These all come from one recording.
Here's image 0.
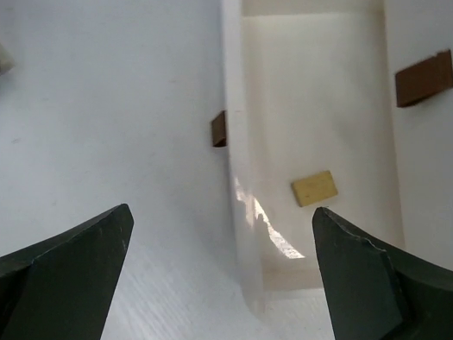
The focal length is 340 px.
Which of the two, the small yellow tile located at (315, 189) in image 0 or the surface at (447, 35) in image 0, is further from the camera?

The small yellow tile located at (315, 189) in image 0.

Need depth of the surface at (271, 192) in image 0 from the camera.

0.295 m.

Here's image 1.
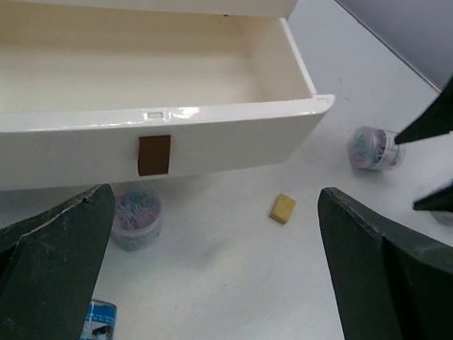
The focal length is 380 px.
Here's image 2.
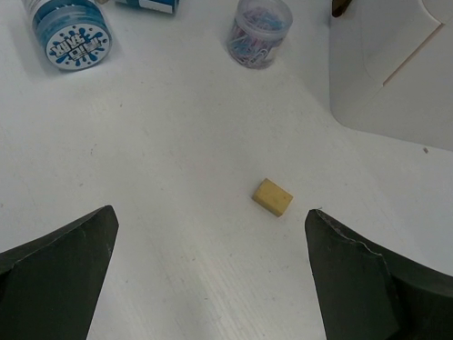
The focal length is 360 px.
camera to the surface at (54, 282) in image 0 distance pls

0.088 m.

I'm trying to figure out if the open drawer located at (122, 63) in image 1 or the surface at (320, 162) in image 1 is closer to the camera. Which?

The open drawer located at (122, 63) in image 1.

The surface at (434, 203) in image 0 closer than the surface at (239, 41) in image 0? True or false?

True.

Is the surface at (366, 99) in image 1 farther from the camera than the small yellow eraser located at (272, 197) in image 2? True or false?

True.

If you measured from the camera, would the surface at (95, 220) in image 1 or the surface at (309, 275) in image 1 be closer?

The surface at (95, 220) in image 1.

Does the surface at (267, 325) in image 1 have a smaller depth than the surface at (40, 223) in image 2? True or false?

False.

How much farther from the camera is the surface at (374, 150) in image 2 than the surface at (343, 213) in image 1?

0.272 m.

